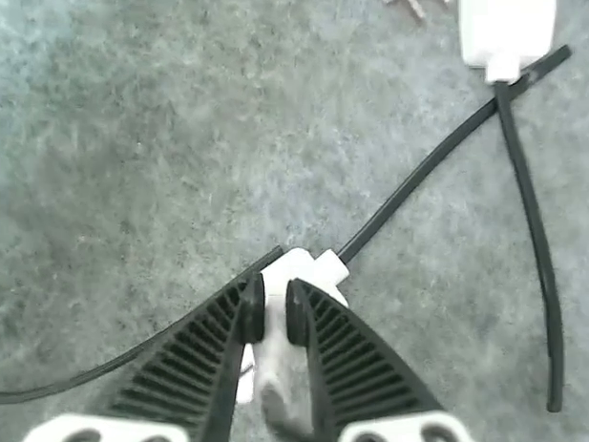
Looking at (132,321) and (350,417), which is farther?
(132,321)

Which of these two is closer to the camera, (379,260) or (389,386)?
(389,386)

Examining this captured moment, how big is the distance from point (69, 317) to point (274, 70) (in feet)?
0.383

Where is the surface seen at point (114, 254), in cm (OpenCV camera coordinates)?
(-6.5, 1.2, 15.8)

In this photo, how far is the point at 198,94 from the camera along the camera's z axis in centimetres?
16.2

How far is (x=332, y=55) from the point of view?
166 millimetres

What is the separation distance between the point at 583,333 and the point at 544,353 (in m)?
0.018

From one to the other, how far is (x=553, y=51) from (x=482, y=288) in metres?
0.101

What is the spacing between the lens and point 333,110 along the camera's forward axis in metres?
0.165

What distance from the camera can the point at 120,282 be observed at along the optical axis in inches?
6.19

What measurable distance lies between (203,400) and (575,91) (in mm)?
180

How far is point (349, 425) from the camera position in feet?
0.257

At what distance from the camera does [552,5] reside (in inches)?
5.96

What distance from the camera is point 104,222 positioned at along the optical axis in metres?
0.158

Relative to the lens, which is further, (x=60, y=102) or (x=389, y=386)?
(x=60, y=102)

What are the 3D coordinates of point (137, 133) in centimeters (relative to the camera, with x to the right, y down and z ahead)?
(-5.7, -3.2, 16.0)

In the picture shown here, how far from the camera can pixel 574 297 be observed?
0.546 ft
